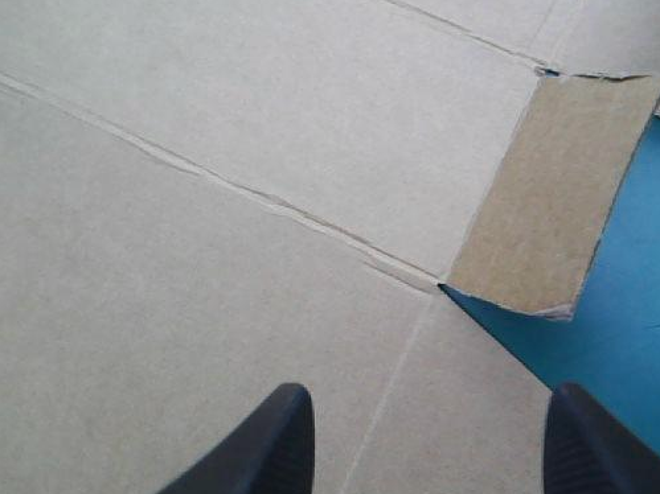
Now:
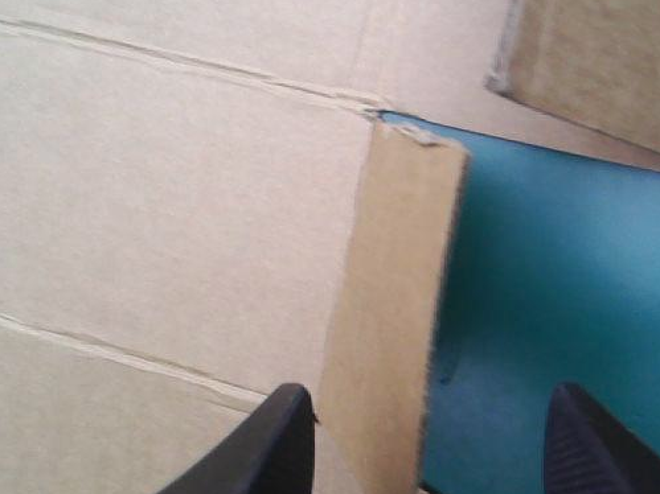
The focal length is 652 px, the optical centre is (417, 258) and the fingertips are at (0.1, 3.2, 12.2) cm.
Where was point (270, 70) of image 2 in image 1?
[471, 26]
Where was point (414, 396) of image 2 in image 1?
[592, 230]
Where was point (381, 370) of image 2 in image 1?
[549, 227]
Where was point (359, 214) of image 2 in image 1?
[516, 141]
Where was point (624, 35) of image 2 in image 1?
out of view
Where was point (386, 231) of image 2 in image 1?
[563, 142]
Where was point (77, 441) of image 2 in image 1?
[247, 279]
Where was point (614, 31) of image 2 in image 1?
out of view
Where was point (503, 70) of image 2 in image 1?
out of view
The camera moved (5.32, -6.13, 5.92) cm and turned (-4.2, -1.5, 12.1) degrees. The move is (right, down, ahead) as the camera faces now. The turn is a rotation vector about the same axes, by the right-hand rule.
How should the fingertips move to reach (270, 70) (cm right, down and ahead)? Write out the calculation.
Same point in image 1: (471, 26)
Lens distortion: small
Corrected for the turn = (471, 26) rotated by (4.2, 1.5, -12.1) degrees = (433, -38)
Shift in x = 433 − 270 = 163 px
Pixels from centre = 433 − 417 = 16 px
Depth = (focal length × move right − pixels from centre × move ahead) ÷ shift = (652 × 5.32 − 16 × 5.92) ÷ 163 = (3468.64 − 94.72) ÷ 163 = 3373.92 ÷ 163 = 20.7 cm
Right of the camera = (x − centre x) × depth ÷ focal length = (270 − 417) × 20.7 ÷ 652 = -4.7 cm
Down from the camera = (y − centre y) × depth ÷ focal length = (70 − 258) × 20.7 ÷ 652 = -6.0 cm
From the fingertips = (right, down, depth) − fingertips = (-4.7, -6.0, 20.7) − (0.1, 3.2, 12.2) = (-4.8, -9.2, 8.5) cm
Is that point where the fingertips would close? no
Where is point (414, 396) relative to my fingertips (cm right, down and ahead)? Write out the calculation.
Same point in image 1: (592, 230)
Lens distortion: small
Corrected for the turn = (592, 230) rotated by (4.2, 1.5, -12.1) degrees = (597, 143)
Shift in y = 143 − 396 = -253 px
Pixels from centre = 143 − 258 = -115 px
Depth = (focal length × move down − pixels from centre × move ahead) ÷ shift = (652 × (-6.13) − (-115) × 5.92) ÷ (-253) = (-3996.76 − (-680.8)) ÷ (-253) = -3315.96 ÷ (-253) = 13.1 cm
Right of the camera = (x − centre x) × depth ÷ focal length = (414 − 417) × 13.1 ÷ 652 = -0.1 cm
Down from the camera = (y − centre y) × depth ÷ focal length = (396 − 258) × 13.1 ÷ 652 = 2.8 cm
From the fingertips = (right, down, depth) − fingertips = (-0.1, 2.8, 13.1) − (0.1, 3.2, 12.2) = (-0.2, -0.4, 0.9) cm
Is that point where the fingertips would close? maybe
